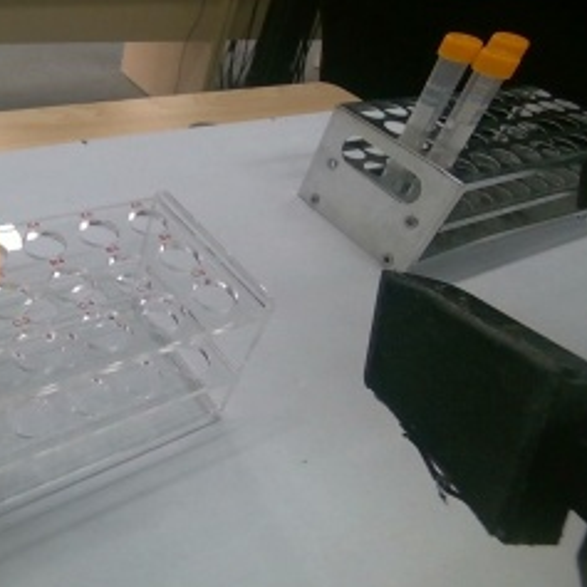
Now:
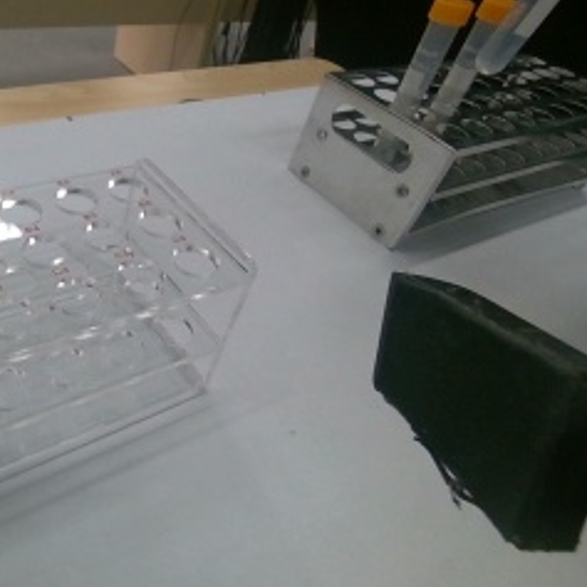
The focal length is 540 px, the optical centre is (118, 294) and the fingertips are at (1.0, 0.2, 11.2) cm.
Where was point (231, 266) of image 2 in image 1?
[249, 300]
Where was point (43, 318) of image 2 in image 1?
[66, 349]
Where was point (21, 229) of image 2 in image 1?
[45, 261]
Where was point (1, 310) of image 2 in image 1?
[28, 342]
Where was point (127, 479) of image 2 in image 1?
[144, 505]
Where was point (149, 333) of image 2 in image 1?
[167, 362]
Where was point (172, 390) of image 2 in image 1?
[188, 418]
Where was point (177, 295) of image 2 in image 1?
[197, 330]
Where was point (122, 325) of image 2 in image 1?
[143, 357]
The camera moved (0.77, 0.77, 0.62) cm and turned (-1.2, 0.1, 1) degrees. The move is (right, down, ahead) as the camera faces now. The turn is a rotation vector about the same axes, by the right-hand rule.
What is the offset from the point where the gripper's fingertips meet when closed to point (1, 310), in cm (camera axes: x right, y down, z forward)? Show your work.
Match in image 1: (28, 342)
Lens distortion: small
Without the rotation = (28, 342) rotated by (1.2, -0.1, -1) degrees = (28, 332)
Disparity in x = 28 - 1 = 27 px
Pixels from centre = 28 - 118 = -90 px
Depth = (focal length * move right - pixels from centre * move ahead) / disparity = (540 * 0.77 - (-90) * 0.62) / 27 = (415.8 - (-55.8)) / 27 = 471.6 / 27 = 17.5 cm
Right of the camera = (x - centre x) * depth / focal length = (1 - 118) * 17.5 / 540 = -3.8 cm
Down from the camera = (y - centre y) * depth / focal length = (310 - 294) * 17.5 / 540 = 0.5 cm
Offset = (right, down, depth) - fingertips = (-3.8, 0.5, 17.5) - (1.0, 0.2, 11.2) = (-4.8, 0.3, 6.3) cm
Would the fingertips close on that exact spot? no
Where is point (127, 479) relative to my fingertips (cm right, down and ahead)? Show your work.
Match in image 1: (144, 505)
Lens distortion: small
Without the rotation = (144, 505) rotated by (1.2, -0.1, -1) degrees = (146, 492)
Disparity in x = 146 - 127 = 19 px
Pixels from centre = 146 - 118 = 28 px
Depth = (focal length * move right - pixels from centre * move ahead) / disparity = (540 * 0.77 - 28 * 0.62) / 19 = (415.8 - 17.36) / 19 = 398.44 / 19 = 21.0 cm
Right of the camera = (x - centre x) * depth / focal length = (127 - 118) * 21.0 / 540 = 0.3 cm
Down from the camera = (y - centre y) * depth / focal length = (479 - 294) * 21.0 / 540 = 7.2 cm
Offset = (right, down, depth) - fingertips = (0.3, 7.2, 21.0) - (1.0, 0.2, 11.2) = (-0.7, 7.0, 9.8) cm
Would the fingertips close on that exact spot? no
